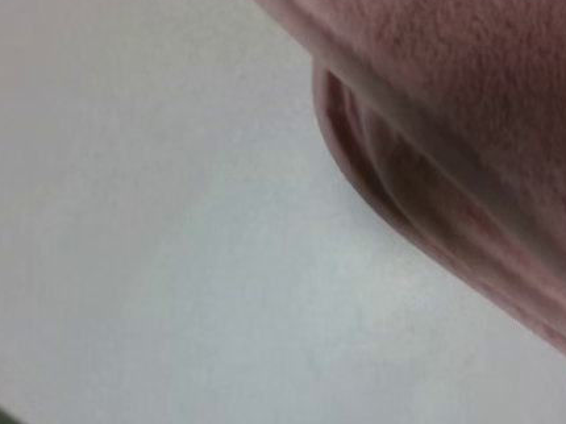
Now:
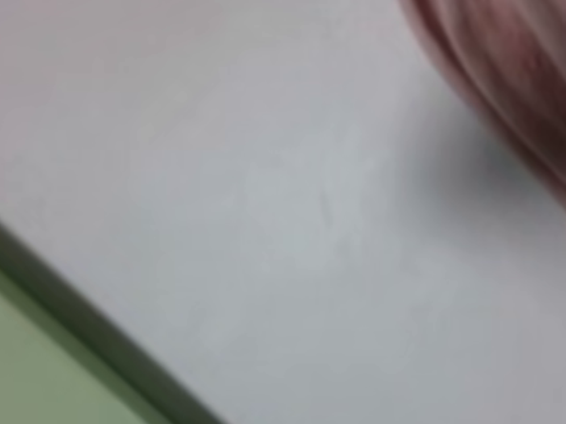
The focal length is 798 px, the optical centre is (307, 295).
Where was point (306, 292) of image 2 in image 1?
out of view
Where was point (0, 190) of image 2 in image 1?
[0, 379]
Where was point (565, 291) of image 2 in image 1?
[557, 404]
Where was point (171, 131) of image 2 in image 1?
[147, 302]
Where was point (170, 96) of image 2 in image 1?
[140, 271]
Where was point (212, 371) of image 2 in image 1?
out of view
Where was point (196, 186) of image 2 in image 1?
[180, 350]
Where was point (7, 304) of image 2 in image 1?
out of view
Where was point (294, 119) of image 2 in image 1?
[258, 275]
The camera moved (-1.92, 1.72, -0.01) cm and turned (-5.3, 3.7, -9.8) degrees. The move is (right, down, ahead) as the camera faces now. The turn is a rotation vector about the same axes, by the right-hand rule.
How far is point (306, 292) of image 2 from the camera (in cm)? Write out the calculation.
Same point in image 1: out of view, so can't triangulate
Depth by eye ≈ 21.7 cm
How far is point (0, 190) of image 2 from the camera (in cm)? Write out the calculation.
Same point in image 1: (0, 379)
Lens distortion: small
With the camera's turn undone = (0, 379) rotated by (5.3, -3.7, 9.8) degrees = (-64, 247)
Disparity in x = -64 − 0 = -64 px
Pixels from centre = -64 − 307 = -371 px
Depth = (focal length × move right − pixels from centre × move ahead) ÷ disparity = (798 × (-1.92) − (-371) × (-0.01)) ÷ (-64) = (-1532.16 − 3.71) ÷ (-64) = -1535.87 ÷ (-64) = 24.0 cm
